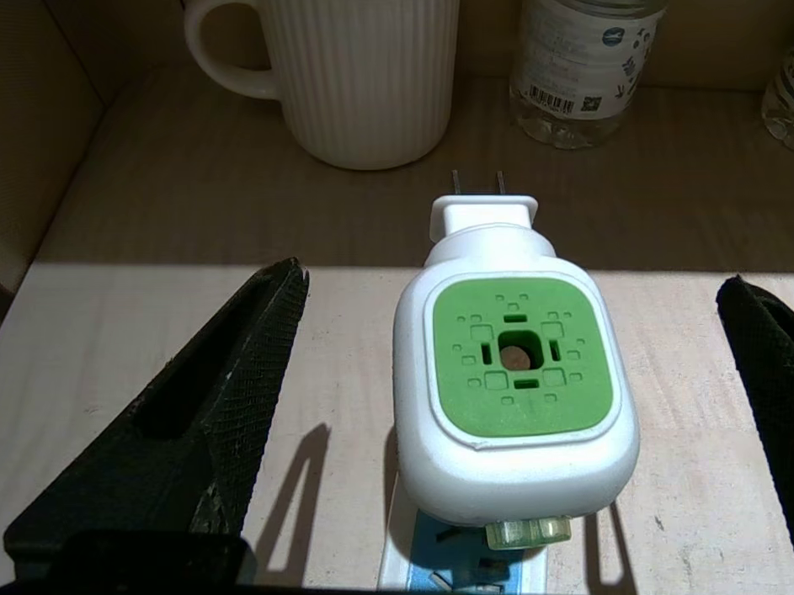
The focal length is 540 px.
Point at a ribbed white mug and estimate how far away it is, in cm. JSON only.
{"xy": [366, 76], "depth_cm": 25.1}
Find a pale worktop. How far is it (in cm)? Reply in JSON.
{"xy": [702, 427], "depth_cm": 23.2}
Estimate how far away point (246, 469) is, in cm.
8.8
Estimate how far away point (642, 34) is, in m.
0.264
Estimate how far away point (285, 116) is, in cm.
29.5
